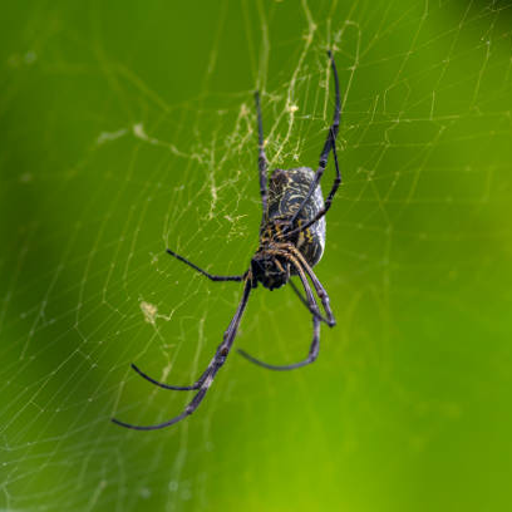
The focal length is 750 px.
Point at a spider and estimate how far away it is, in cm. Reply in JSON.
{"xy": [275, 254], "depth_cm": 19.2}
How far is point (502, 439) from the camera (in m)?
0.197
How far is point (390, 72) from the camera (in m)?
0.158
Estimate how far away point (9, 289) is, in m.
0.127
